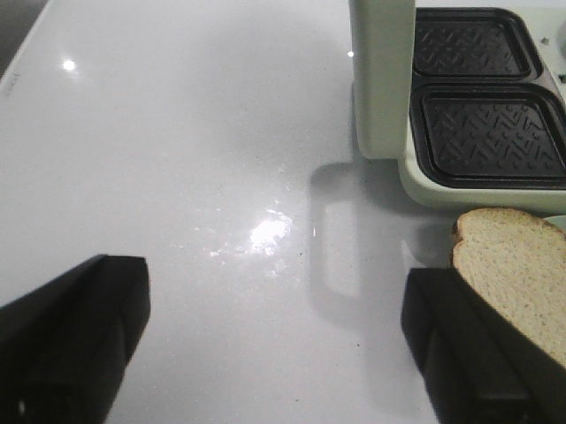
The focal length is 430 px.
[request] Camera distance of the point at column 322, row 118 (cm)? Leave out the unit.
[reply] 46.7
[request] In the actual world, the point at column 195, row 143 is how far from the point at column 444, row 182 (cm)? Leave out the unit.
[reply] 24.6
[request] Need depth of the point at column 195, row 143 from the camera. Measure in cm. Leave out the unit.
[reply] 44.9
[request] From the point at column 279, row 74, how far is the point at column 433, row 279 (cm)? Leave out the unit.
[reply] 44.0
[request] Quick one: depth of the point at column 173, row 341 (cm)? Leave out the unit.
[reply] 33.3
